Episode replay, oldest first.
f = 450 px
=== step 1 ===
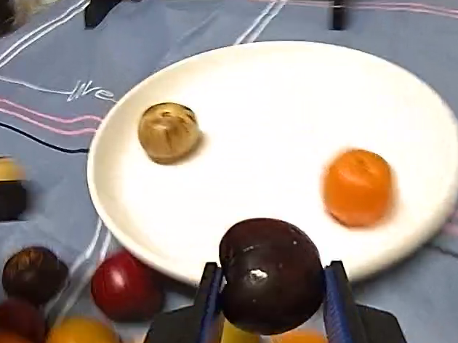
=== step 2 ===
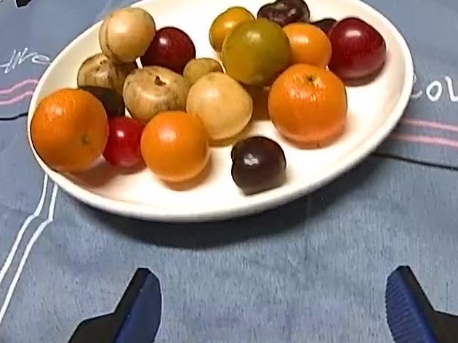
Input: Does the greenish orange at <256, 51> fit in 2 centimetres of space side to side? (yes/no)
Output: No
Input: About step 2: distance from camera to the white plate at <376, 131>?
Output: 22.3 centimetres
